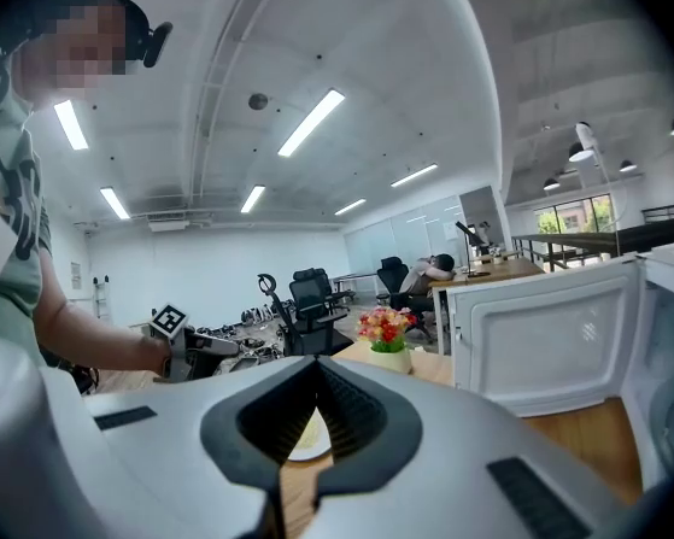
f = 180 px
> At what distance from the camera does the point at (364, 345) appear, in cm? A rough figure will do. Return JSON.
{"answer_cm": 71}
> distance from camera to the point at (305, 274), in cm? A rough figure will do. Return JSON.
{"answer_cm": 275}
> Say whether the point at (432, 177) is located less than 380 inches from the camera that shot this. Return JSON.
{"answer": true}
